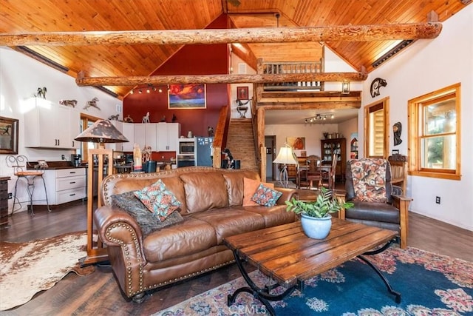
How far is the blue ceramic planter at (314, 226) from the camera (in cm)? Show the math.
Edges: (300, 223), (331, 223)
True size ≈ 23.3 cm
Apparent size = 331 - 300 = 31 px
Focal length ≈ 220 px
Distance = focal length × true size / apparent size = 220 × 23.3 / 31 = 165.4 cm
